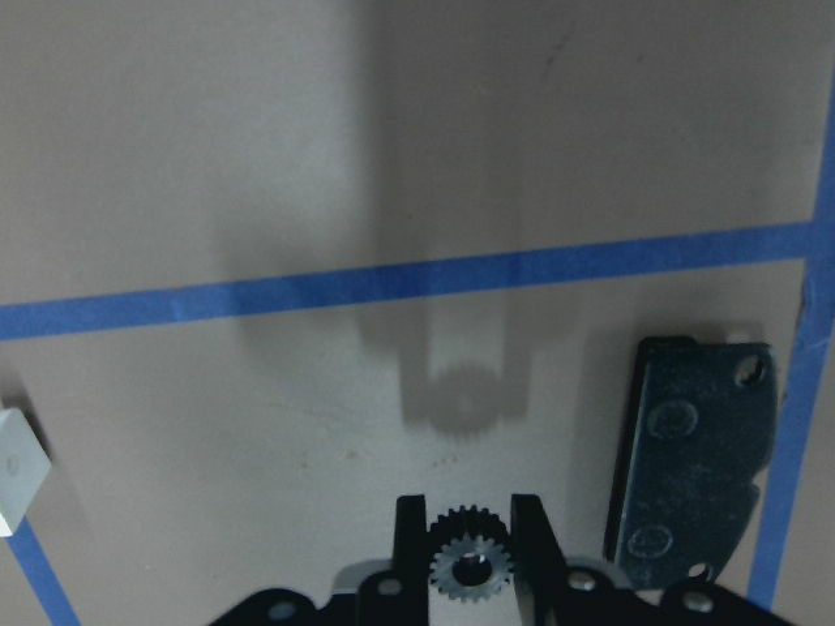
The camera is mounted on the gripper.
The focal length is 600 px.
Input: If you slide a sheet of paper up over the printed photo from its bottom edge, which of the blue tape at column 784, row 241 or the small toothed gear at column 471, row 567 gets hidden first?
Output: The small toothed gear
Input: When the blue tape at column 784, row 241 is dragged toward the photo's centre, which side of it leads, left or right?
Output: Left
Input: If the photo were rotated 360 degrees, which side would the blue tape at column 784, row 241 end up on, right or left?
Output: Right
